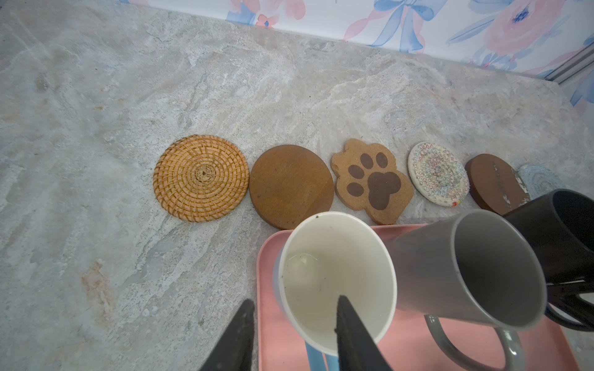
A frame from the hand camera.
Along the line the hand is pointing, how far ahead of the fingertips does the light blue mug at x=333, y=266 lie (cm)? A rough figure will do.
10 cm
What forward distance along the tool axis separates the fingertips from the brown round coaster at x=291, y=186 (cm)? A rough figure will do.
18 cm
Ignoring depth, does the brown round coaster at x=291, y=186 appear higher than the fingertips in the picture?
Yep
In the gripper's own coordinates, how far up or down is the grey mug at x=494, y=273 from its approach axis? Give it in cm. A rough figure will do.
Down: 6 cm
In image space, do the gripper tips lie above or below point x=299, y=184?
Below
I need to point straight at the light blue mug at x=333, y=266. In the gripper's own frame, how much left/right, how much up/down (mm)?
Right: 45 mm, down: 75 mm
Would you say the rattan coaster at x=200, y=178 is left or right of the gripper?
Left
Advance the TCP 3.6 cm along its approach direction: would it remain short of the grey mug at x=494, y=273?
Yep
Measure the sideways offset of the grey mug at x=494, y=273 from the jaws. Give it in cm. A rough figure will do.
Right: 18 cm
